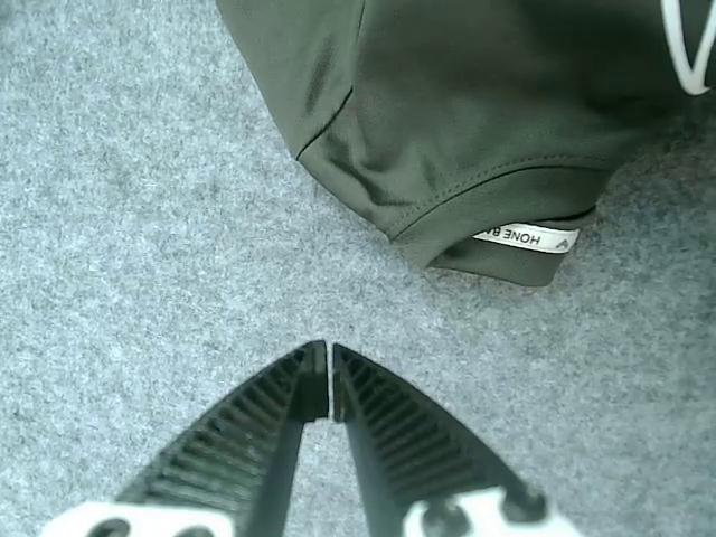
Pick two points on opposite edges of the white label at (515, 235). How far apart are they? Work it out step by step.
Actual size ≈ 3.5 cm
Opposite edges: (482, 232), (574, 242)
Size in pixels = √((574 − 482)² + (242 − 232)²) = 93 px
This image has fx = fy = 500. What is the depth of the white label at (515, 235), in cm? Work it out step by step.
Depth = focal length × actual size / size in pixels = 500 × 3.5 / 93 = 18.8 cm
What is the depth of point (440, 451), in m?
0.092
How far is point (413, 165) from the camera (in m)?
0.205
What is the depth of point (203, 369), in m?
0.265
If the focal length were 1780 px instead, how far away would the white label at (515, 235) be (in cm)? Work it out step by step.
Depth = focal length × actual size / size in pixels = 1780 × 3.5 / 93 = 67.0 cm
